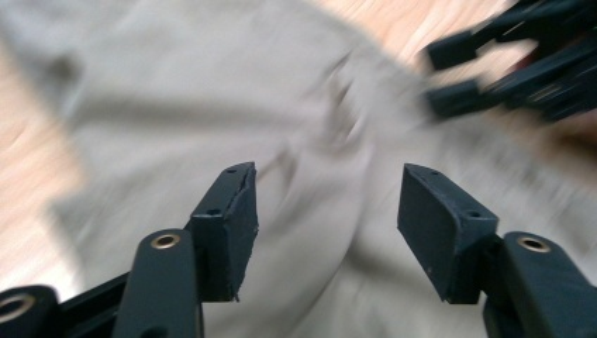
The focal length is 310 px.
Input: Please tell me whether the spot at pixel (461, 134) or the spot at pixel (414, 190) is farther from the camera.
Output: spot at pixel (461, 134)
Input: Am I right that the spot at pixel (341, 16) is closer to the camera than the spot at pixel (463, 159), or not?
Output: no
Input: Out of the spot at pixel (173, 257) and the spot at pixel (269, 311), which is closer in?
Output: spot at pixel (173, 257)
Input: What depth would a depth sensor at the camera report for the spot at pixel (244, 90) in metres? Number only.
Output: 0.241
Input: Kindly provide the distance between the spot at pixel (269, 311) and the spot at pixel (463, 159). Report lengths in metres. Number only.
Output: 0.176
Input: How far does the spot at pixel (461, 134) sit from the spot at pixel (173, 257) in metres? Number only.
Output: 0.237
